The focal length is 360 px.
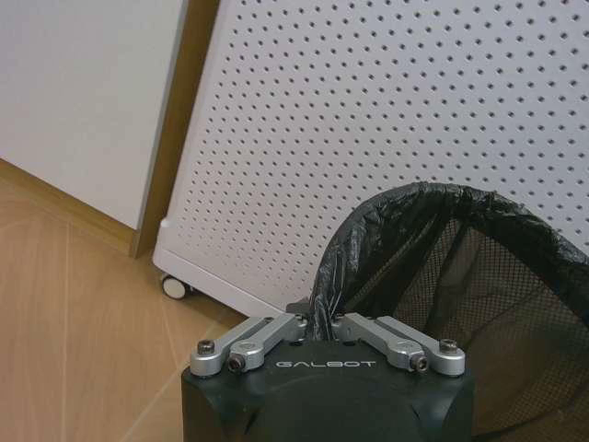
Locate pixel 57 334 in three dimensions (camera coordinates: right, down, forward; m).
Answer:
(-0.331, 0.150, 0.498)

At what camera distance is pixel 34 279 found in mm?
559

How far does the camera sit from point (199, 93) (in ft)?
1.57

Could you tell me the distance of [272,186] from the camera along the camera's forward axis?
49.1 cm

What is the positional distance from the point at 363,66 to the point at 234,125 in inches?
6.95

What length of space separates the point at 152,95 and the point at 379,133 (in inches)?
12.80

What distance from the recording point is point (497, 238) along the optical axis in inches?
10.23

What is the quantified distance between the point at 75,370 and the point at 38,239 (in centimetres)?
28.0

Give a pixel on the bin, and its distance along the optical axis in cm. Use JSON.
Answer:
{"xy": [478, 275], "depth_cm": 26.9}

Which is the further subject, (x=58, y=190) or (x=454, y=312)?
(x=58, y=190)

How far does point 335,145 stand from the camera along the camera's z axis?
0.45 meters

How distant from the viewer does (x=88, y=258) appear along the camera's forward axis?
63.7 centimetres

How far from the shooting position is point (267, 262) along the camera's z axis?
0.54 metres

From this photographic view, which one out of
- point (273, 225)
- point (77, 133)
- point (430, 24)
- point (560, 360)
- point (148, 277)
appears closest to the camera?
point (560, 360)

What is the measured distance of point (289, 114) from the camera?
1.468 ft

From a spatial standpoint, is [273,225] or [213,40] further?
[273,225]

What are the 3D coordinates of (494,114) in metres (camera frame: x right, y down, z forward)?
(0.214, -0.121, 0.389)

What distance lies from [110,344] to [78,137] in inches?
12.93
